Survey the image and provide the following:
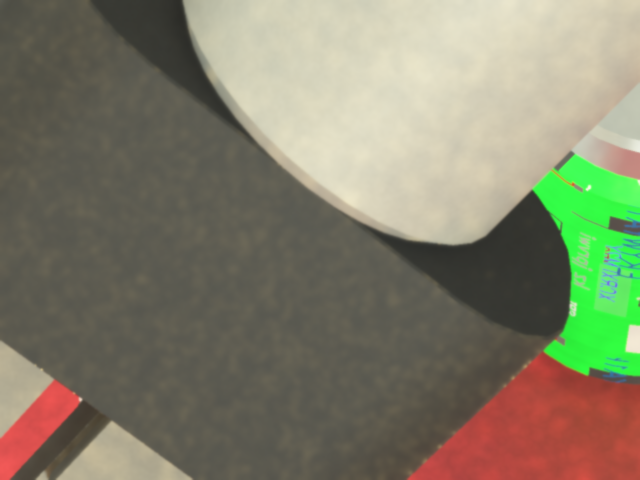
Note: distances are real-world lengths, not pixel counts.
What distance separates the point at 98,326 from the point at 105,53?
0.132ft

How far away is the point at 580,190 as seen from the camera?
59.7cm

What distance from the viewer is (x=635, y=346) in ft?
2.106

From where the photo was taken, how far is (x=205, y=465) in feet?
1.056

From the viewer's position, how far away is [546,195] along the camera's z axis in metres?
0.611

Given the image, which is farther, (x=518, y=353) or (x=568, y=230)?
(x=568, y=230)

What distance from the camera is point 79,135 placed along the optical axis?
0.982 ft

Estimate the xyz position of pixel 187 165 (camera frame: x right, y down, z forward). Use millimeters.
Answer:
(-17, -10, 299)

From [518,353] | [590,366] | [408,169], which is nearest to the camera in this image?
[408,169]

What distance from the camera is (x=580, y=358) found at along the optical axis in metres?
0.655

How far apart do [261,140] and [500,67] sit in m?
0.033

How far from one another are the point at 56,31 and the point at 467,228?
59 millimetres

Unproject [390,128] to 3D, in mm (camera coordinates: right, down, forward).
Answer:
(9, -14, 289)

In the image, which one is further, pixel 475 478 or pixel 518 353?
pixel 475 478

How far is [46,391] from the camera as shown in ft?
2.188

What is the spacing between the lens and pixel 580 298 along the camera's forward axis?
0.633 metres

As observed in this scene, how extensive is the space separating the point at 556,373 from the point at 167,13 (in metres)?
0.378

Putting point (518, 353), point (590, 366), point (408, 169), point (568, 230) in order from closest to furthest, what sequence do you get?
point (408, 169)
point (518, 353)
point (568, 230)
point (590, 366)

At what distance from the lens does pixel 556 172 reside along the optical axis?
23.61 inches

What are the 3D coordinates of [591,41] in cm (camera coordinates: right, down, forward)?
(3.3, -2.4, 28.4)

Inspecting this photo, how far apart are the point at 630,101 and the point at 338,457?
11.22 inches

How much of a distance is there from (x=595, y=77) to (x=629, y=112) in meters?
0.298
